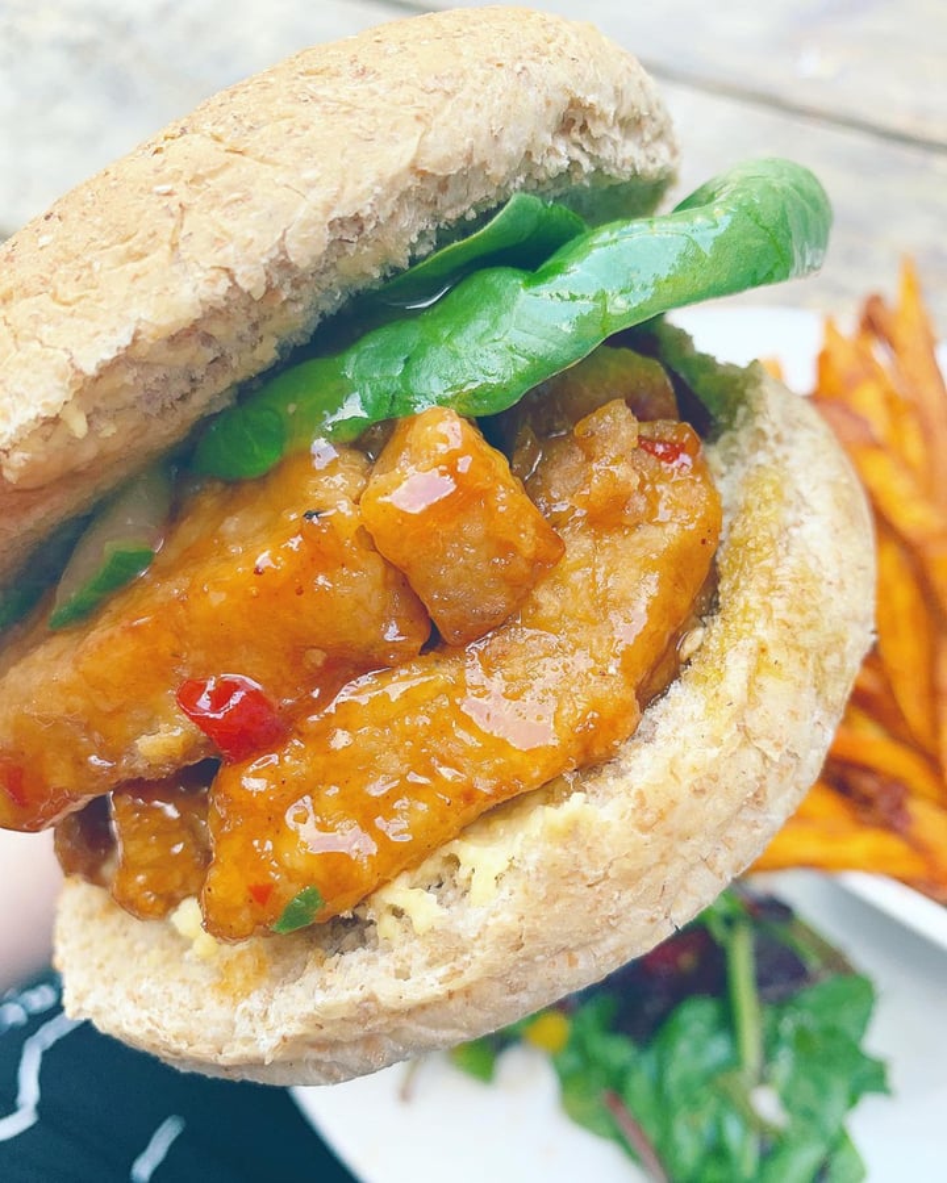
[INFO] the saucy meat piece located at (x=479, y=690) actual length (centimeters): 8.2
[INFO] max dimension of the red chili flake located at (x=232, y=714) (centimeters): 1.4
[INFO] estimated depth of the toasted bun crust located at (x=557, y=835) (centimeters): 19.4
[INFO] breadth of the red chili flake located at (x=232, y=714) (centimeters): 0.9
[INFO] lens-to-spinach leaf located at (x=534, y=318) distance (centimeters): 19.6
